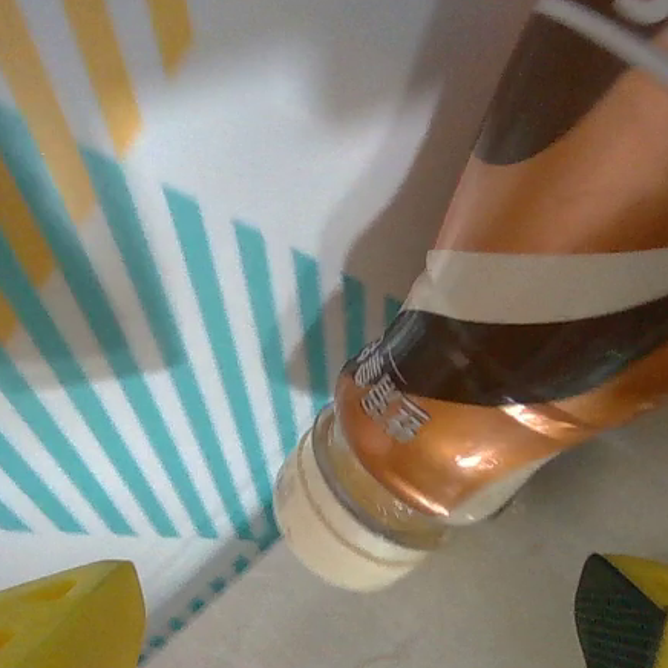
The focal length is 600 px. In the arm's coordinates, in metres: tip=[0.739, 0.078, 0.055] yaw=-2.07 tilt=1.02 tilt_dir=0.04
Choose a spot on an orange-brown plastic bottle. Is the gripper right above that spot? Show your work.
Orange-brown plastic bottle: at (642, 245)
Going straight down, the gripper lands at: (470, 587)
Offset right in the image ≈ 0.053 m
Offset up in the image ≈ 0.031 m
Image right, in the arm's axes = (cos(yaw), sin(yaw)) = (cos(-2.07), sin(-2.07)) = (-0.479, -0.878)
Image up, in the arm's axes = (-sin(yaw), cos(yaw)) = (0.878, -0.479)
Move = offset right * image right + offset up * image up = 0.053 * (-0.479, -0.878) + 0.031 * (0.878, -0.479) = (0.002, -0.061) m
Goal = tip + move = (0.739, 0.078) + (0.002, -0.061) = (0.741, 0.017) m
Distance to move = sqrt(0.002^2 + (-0.061)^2) = 0.061 m
Lined up (within 0.02 m)? 0.061 >= 0.02, so no
